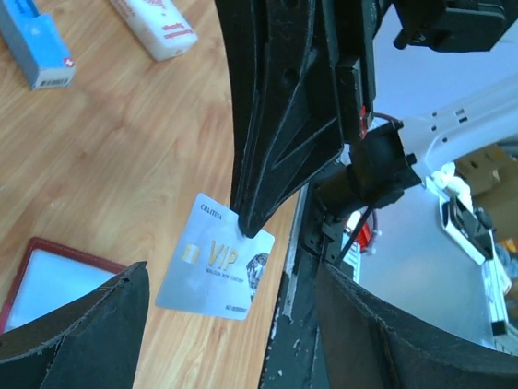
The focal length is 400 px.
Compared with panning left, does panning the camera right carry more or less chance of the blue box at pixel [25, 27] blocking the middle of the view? less
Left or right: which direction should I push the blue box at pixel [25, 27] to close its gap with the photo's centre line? right
